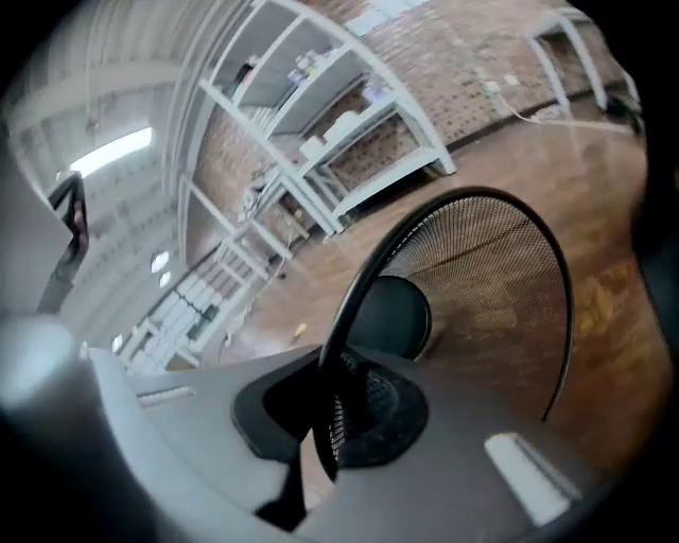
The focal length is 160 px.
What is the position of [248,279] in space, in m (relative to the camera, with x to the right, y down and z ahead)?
(-1.566, 0.193, 2.564)

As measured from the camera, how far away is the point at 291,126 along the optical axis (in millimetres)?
1035

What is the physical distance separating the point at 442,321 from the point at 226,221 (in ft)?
10.39

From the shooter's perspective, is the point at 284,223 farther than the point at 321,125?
Yes

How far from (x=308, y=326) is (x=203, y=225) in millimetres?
3586

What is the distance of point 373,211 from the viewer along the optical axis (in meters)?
1.15

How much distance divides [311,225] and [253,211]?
0.77 meters

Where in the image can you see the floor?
[599,265]

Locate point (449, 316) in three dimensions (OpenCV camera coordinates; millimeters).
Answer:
(237, 104, 298)

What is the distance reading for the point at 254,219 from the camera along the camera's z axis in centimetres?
153.1

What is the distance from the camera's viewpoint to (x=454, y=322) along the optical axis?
0.28 metres

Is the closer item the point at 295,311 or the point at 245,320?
the point at 295,311

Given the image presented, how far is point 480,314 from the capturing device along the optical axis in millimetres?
254

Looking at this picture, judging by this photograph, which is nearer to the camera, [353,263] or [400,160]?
[353,263]

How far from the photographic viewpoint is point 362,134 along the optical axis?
44.87 inches

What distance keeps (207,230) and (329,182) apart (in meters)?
2.92

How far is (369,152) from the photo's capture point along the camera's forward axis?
1.25 m

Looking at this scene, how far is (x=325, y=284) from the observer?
78.9 centimetres
